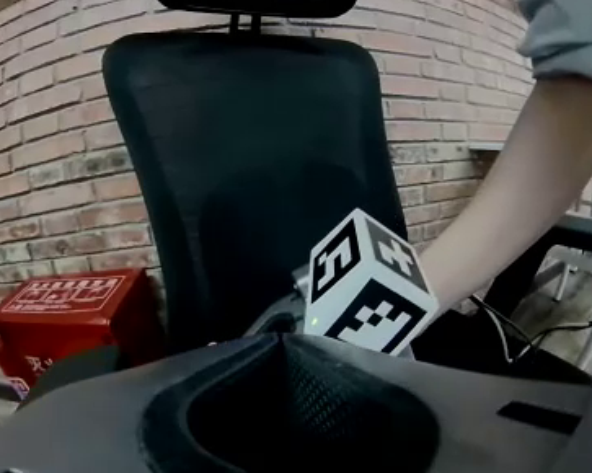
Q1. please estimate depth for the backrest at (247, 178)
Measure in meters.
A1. Around 0.391 meters.

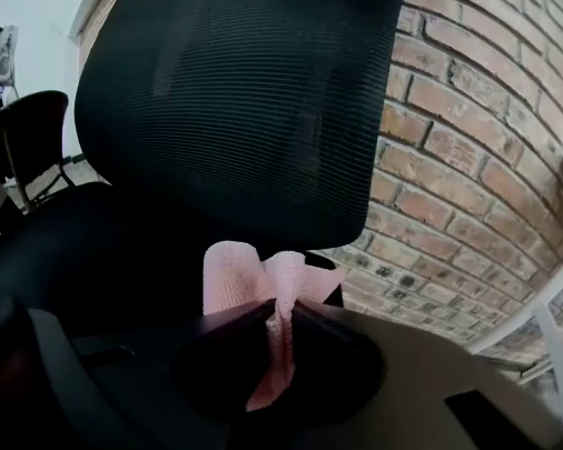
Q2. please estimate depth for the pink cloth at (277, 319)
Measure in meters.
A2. Around 0.101 meters.

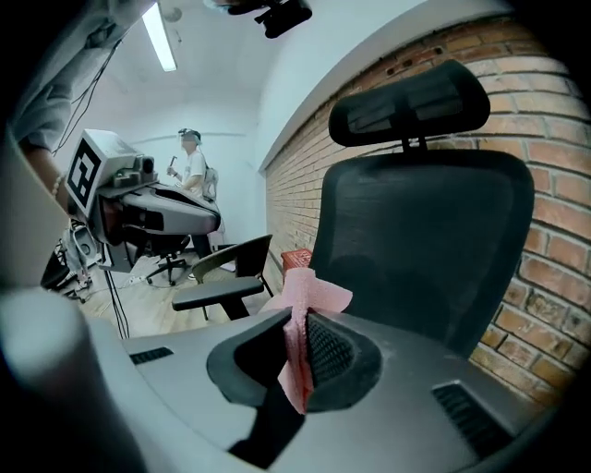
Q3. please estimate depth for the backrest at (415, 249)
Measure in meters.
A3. Around 0.252 meters.

